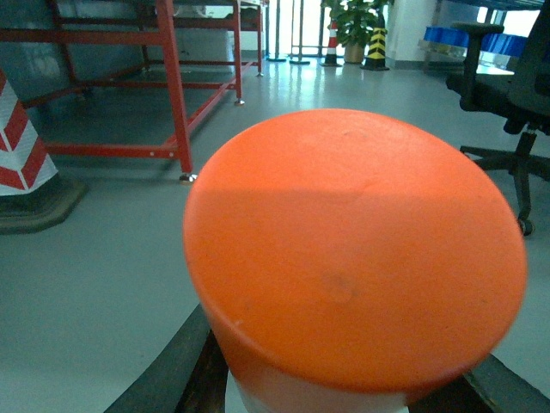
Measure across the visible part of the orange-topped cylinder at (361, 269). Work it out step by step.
Real span ≈ 5.9 cm
Opposite edges: (293, 113), (417, 396)
Apparent span = √((417 - 293)² + (396 - 113)²) = 309 px
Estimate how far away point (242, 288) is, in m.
0.06
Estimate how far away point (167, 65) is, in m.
1.22
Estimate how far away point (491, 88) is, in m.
1.18
